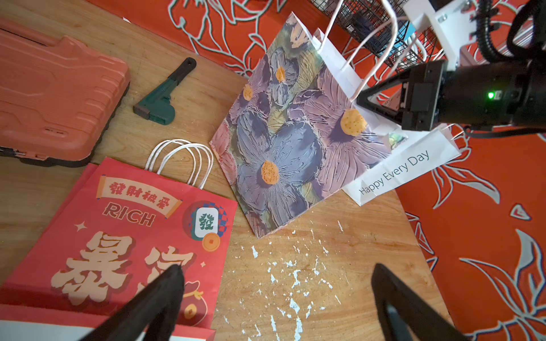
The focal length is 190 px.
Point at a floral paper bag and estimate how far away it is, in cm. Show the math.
Pixel: (294, 143)
Endpoints: (247, 83), (326, 197)
Size in pixels = √((326 − 247)² + (197 − 83)²) = 139 px
True size ≈ 21.0 cm
Depth = focal length × true size / size in pixels = 190 × 21.0 / 139 = 28.7 cm
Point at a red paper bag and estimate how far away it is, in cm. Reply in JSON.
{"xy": [139, 223], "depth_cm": 26.9}
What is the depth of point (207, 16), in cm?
47.7
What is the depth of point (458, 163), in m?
0.688
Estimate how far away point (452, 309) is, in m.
0.625
